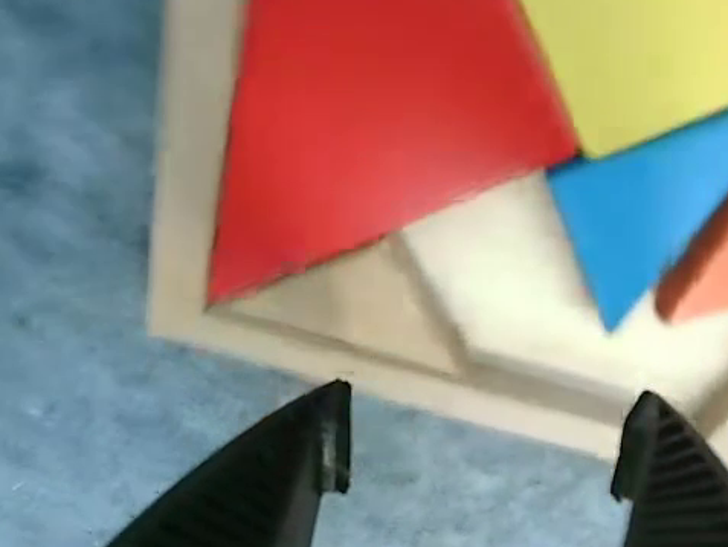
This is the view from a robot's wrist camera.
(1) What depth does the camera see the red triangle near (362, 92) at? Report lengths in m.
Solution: 0.097
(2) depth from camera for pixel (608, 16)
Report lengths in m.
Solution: 0.085
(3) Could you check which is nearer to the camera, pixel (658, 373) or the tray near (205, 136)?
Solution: tray near (205, 136)
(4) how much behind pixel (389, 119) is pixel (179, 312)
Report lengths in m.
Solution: 0.033
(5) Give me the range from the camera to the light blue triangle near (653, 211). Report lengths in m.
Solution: 0.102
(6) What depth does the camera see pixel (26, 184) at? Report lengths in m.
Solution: 0.127
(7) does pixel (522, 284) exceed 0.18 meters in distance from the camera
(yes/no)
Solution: no
